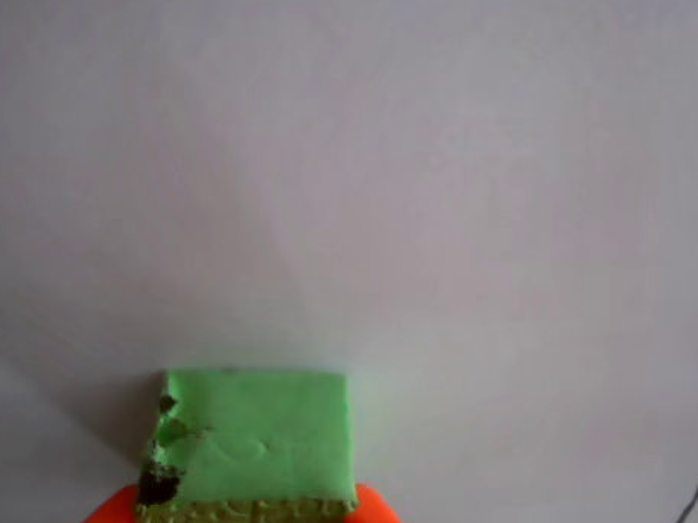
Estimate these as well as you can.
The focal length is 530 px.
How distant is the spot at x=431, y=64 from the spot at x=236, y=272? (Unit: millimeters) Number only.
53
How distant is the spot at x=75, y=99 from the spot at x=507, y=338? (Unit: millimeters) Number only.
98
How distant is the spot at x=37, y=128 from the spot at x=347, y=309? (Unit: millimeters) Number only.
67
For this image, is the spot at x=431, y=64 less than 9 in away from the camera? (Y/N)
Y
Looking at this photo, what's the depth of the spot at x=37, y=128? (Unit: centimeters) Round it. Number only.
9
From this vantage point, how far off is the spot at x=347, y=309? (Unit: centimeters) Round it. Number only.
11
